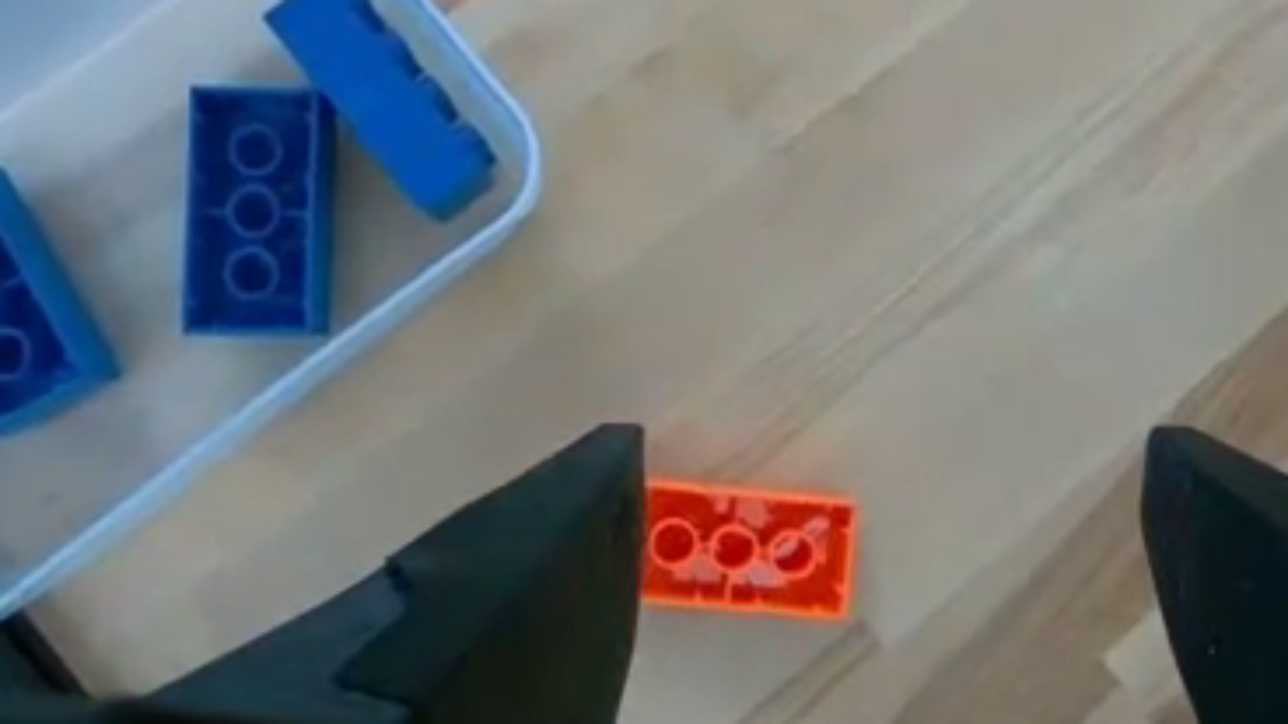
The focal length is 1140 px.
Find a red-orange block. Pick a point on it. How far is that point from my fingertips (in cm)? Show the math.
Where the fingertips would meet: pixel (917, 484), depth ≈ 11.0 cm
Red-orange block: pixel (754, 550), depth ≈ 30.5 cm
Ahead = object depth − fingertip depth = 30.5 − 11.0 = 19.5 cm
Right of the fingertips ≈ -2.6 cm
Down from the fingertips ≈ 5.2 cm
Straight-line distance = √(ahead² + right² + down²) = √(19.5² + (-2.6)² + 5.2²) = 20.3 cm
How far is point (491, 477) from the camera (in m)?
0.312
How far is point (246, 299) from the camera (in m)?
0.289
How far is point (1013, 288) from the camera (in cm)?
33.9
